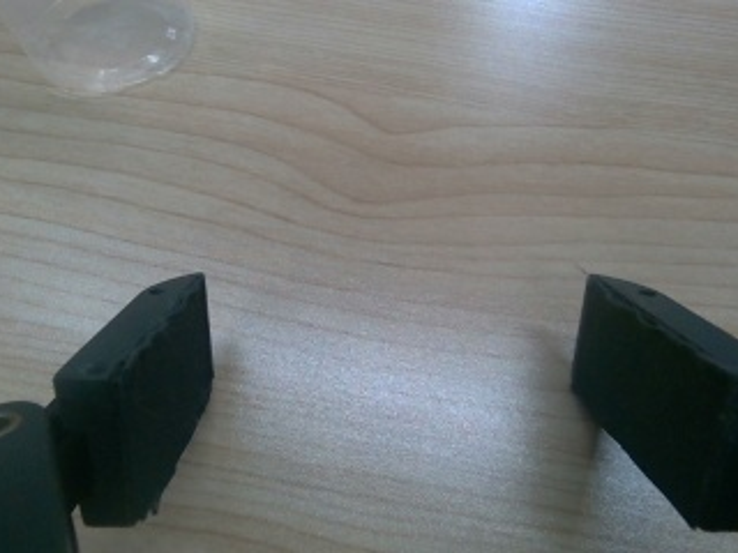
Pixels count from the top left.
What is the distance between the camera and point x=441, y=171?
About 13.2 cm

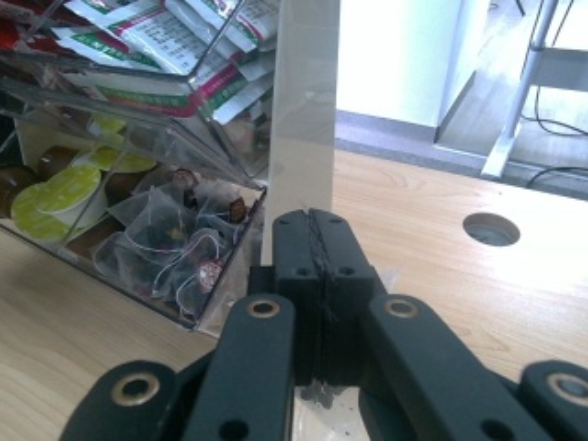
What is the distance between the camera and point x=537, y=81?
About 159.7 cm

